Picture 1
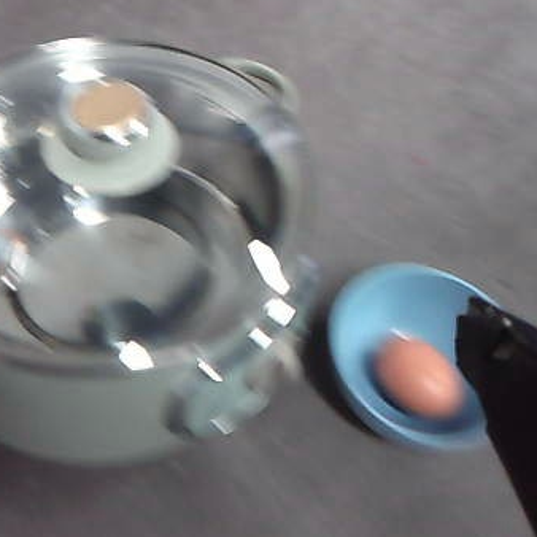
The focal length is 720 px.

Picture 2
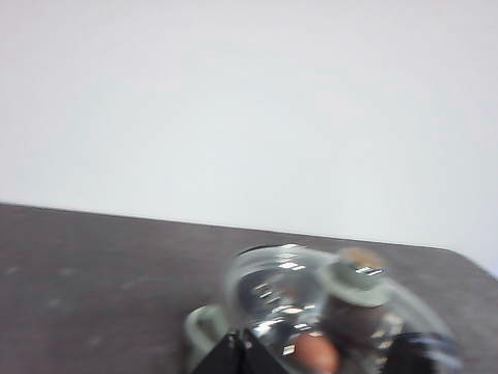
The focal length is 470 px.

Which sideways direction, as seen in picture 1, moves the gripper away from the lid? Right.
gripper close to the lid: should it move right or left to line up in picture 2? Right.
